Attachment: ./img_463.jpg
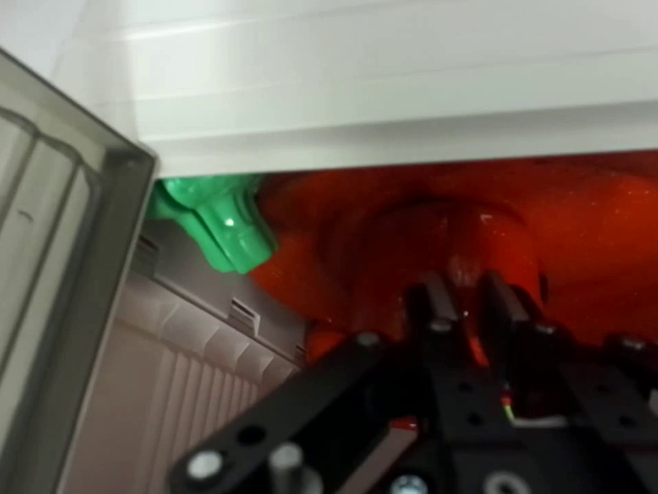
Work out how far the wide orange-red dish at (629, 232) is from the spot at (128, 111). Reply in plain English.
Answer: Straight-line distance, the wide orange-red dish at (629, 232) to the spot at (128, 111): 7.5 in.
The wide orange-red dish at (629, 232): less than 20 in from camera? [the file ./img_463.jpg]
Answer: Yes
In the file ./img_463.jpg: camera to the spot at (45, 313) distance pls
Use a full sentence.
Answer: The scene depth at the spot at (45, 313) is 5.2 in.
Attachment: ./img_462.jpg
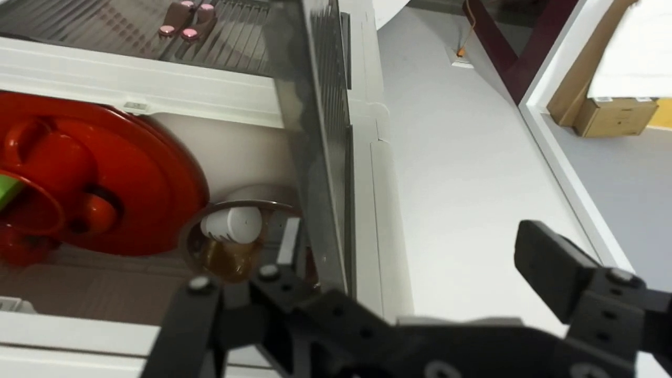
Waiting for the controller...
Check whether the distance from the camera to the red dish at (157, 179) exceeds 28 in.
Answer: No
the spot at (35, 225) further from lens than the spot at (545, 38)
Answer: No
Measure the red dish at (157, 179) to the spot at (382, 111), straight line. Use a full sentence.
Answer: distance from the red dish at (157, 179) to the spot at (382, 111) is roughly 10.3 in
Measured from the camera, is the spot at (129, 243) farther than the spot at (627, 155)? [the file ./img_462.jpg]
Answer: No
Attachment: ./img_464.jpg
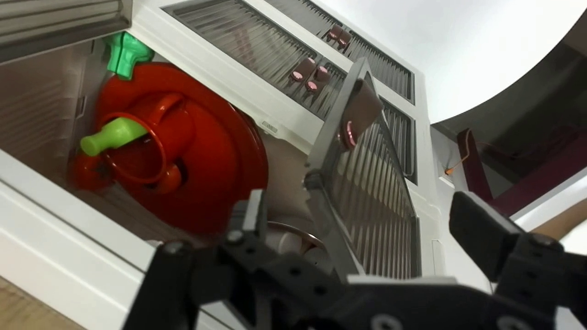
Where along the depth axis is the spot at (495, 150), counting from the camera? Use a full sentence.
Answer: Looking through the camera, the spot at (495, 150) is about 64.8 in away.
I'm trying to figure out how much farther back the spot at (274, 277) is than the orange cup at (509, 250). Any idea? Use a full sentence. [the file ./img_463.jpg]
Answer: The distance from the camera to the spot at (274, 277) exceeds that to the orange cup at (509, 250) by 2.8 in.
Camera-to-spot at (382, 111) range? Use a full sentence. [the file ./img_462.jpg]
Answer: The estimated depth of the spot at (382, 111) from the camera is 15.1 in.
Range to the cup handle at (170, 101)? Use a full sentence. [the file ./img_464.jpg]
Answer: In camera coordinates, the cup handle at (170, 101) has a depth of 15.7 in.
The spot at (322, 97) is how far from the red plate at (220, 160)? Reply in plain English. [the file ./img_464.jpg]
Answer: Straight-line distance, the red plate at (220, 160) to the spot at (322, 97): 6.3 in.
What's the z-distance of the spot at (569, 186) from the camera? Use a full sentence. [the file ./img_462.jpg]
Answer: The spot at (569, 186) lies at roughly 34.9 in from the camera.
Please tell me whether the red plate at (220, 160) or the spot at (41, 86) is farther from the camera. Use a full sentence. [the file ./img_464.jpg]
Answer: Comparing the red plate at (220, 160) with the spot at (41, 86), the object at greater depth is the red plate at (220, 160).
